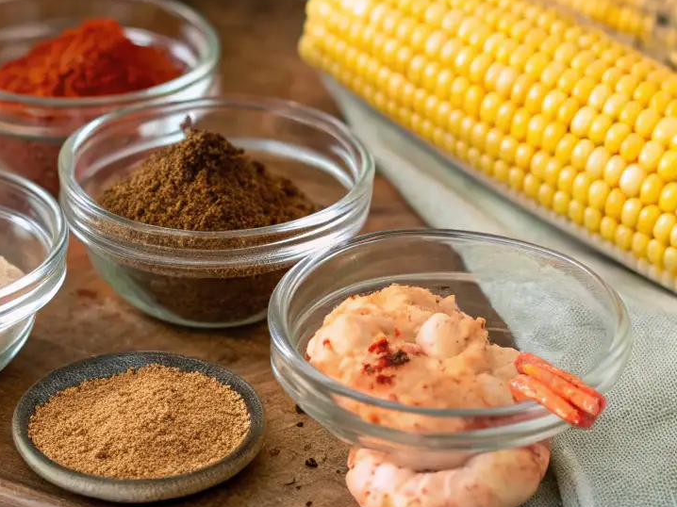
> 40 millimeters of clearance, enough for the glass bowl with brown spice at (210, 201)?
No
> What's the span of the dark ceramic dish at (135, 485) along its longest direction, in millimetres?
About 63 millimeters
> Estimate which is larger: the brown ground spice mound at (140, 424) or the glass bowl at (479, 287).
The glass bowl
